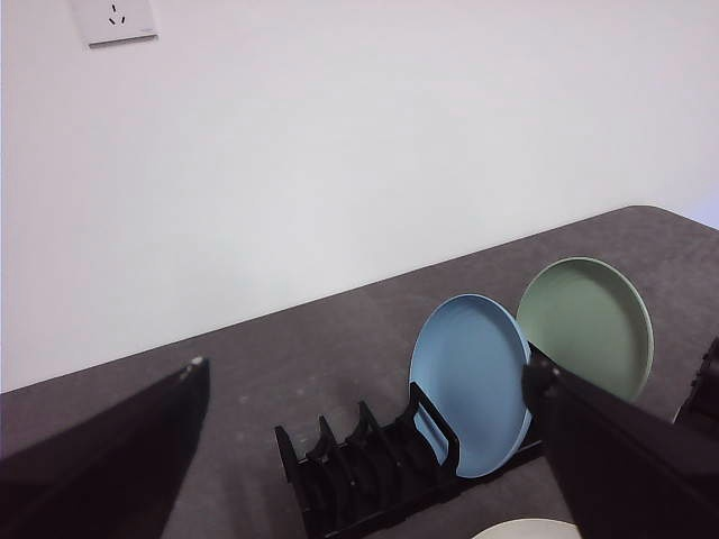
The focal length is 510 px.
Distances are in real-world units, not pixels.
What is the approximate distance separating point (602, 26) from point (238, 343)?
853mm

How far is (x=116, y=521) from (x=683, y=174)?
1.357 meters

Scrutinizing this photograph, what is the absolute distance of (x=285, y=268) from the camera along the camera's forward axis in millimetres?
899

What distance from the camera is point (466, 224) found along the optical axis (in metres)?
1.005

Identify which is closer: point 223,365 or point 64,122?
point 64,122

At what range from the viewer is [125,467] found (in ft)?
0.299

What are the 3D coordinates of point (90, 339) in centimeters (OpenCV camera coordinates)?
(-44.1, 11.0, 81.5)

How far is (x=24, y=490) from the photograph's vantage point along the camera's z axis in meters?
0.070

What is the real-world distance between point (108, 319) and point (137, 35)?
0.427 meters

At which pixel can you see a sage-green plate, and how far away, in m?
[589, 321], 0.629 m

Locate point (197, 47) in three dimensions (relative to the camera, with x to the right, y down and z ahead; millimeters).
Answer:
(-234, -305, 702)

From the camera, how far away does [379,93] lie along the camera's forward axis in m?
0.825

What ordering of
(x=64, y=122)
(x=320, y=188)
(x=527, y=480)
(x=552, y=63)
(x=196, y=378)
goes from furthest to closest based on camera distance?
(x=552, y=63) → (x=320, y=188) → (x=64, y=122) → (x=527, y=480) → (x=196, y=378)

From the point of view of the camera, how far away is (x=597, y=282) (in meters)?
0.621

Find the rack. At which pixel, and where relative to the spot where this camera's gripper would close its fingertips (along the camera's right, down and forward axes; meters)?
[360, 476], offset (-0.009, 0.206, 0.443)

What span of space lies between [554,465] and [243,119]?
0.739 m

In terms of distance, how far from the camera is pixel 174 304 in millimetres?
847

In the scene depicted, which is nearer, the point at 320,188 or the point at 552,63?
the point at 320,188

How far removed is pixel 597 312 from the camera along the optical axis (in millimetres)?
620
